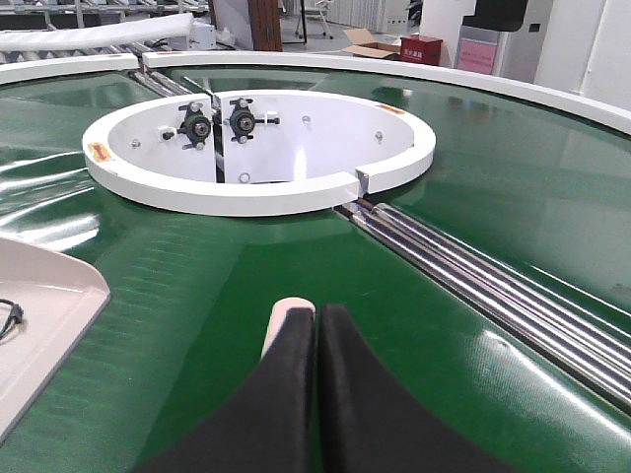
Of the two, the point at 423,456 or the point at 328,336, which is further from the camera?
the point at 328,336

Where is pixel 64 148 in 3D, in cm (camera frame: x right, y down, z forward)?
(-44.9, -13.1, 88.1)

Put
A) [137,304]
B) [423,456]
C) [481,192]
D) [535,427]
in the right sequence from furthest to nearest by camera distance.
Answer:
[481,192], [137,304], [535,427], [423,456]

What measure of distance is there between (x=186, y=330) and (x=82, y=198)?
0.347 metres

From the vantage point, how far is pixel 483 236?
2.183 ft

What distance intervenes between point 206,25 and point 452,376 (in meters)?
1.929

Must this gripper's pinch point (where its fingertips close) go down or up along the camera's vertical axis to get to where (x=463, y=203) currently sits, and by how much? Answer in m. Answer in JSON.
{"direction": "up", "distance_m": 0.057}

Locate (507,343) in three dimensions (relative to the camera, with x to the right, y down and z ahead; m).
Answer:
(0.184, 0.118, 0.473)

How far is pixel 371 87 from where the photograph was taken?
4.797ft

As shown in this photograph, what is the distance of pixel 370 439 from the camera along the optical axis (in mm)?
66

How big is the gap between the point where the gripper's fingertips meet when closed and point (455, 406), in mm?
328

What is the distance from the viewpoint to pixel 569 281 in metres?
0.574

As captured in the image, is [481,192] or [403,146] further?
[403,146]

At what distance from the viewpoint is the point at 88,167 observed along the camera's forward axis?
2.496 feet

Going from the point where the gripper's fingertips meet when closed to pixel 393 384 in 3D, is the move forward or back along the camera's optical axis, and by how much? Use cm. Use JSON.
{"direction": "back", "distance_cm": 3.9}

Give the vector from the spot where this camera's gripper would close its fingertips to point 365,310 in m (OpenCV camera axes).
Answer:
(0.052, 0.064, 0.388)

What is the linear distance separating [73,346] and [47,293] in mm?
91

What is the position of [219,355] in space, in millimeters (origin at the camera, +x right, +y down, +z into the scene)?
(-87, 121, 443)

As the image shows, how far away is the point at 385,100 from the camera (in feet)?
4.392

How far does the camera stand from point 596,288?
0.564 m

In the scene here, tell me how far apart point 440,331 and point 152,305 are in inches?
11.45

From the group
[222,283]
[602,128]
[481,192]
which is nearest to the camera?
[222,283]

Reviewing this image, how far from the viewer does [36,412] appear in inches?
15.04

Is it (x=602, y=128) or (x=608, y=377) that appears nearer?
(x=608, y=377)

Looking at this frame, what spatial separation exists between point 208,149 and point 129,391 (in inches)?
31.50

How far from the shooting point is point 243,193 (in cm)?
66.0
